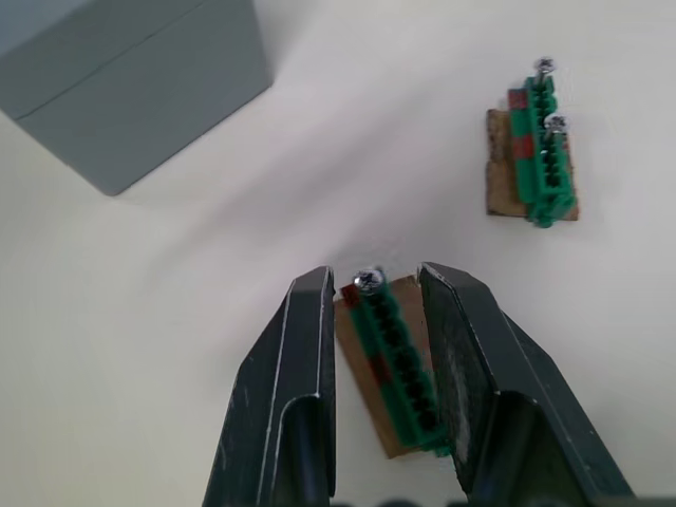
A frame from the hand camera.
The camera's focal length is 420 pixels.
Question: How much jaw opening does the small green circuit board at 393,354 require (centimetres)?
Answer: 1.3cm

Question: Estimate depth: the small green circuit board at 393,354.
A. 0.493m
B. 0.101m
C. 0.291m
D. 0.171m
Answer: B

